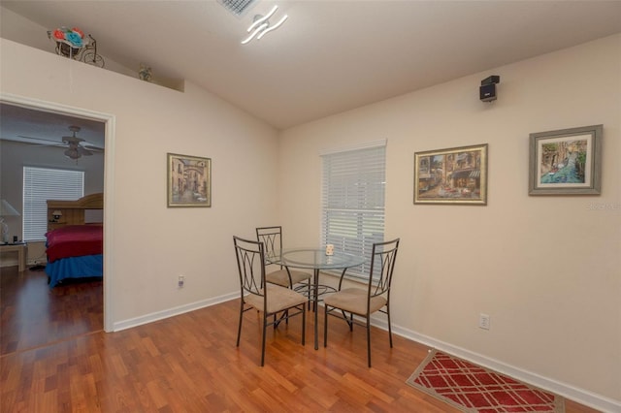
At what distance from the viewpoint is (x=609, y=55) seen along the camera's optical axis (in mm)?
1706

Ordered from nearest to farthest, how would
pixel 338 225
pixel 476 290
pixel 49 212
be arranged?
pixel 476 290
pixel 338 225
pixel 49 212

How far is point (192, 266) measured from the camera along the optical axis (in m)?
3.27

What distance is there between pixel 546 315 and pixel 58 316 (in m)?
4.67

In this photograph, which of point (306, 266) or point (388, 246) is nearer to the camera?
point (306, 266)

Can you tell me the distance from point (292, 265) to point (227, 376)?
3.18ft

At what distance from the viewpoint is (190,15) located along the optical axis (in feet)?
7.04

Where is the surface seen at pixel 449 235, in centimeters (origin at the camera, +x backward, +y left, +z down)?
(-240, -125, 26)

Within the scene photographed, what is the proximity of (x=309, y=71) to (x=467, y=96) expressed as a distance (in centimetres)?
144

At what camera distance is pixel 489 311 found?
2176mm

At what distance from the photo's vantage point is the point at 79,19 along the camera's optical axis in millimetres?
2369

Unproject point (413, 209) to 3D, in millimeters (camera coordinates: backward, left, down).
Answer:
(-2631, -1020, 34)

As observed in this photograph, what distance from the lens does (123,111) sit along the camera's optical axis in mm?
2703

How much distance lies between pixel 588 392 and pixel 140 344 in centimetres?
347

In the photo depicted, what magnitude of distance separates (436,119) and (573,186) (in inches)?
44.7

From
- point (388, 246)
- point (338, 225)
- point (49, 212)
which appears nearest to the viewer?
point (388, 246)

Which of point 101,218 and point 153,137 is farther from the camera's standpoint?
point 101,218

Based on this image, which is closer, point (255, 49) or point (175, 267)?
point (255, 49)

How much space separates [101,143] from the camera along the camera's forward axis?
5.31 m

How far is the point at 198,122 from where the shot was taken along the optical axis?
326 centimetres

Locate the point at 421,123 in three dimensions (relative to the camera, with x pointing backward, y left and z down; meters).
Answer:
(-2.57, -1.07, -0.80)

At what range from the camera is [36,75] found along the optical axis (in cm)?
224

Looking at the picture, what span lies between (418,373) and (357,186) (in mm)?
1912
